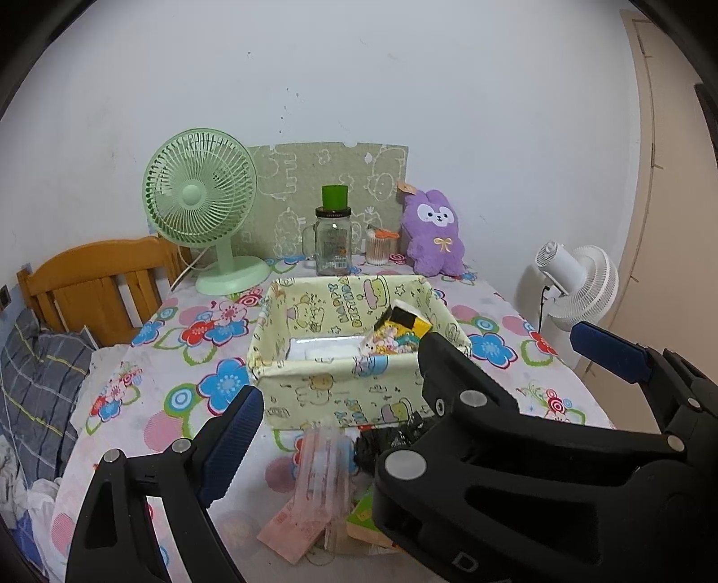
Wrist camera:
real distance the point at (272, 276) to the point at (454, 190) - 50.3 cm
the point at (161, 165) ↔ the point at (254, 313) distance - 31.1 cm
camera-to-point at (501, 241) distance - 73.9 cm
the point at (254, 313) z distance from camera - 44.5 cm
